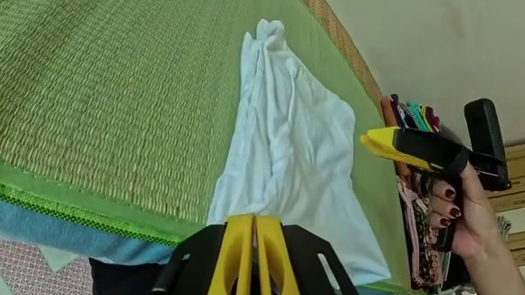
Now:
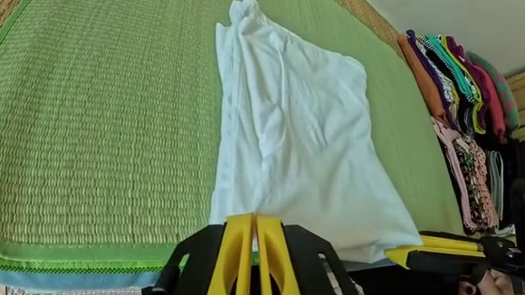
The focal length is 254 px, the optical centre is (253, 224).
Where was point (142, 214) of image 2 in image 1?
[146, 176]
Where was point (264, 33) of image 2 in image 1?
[283, 55]
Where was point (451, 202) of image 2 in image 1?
[403, 255]
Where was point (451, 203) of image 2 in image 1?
[403, 256]
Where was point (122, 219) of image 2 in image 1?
[125, 174]
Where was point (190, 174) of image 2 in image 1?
[200, 153]
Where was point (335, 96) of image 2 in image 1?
[328, 130]
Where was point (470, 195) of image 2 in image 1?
[421, 252]
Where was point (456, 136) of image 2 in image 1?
[416, 197]
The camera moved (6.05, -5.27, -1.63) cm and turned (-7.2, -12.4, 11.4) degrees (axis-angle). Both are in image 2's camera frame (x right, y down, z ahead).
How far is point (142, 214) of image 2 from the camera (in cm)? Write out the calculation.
Match in image 1: (146, 176)
Lens distortion: too large to triangulate
Depth by eye ≈ 27.4 cm
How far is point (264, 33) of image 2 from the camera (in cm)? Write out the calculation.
Match in image 1: (283, 55)
Lens distortion: too large to triangulate
Depth by eye ≈ 45.4 cm
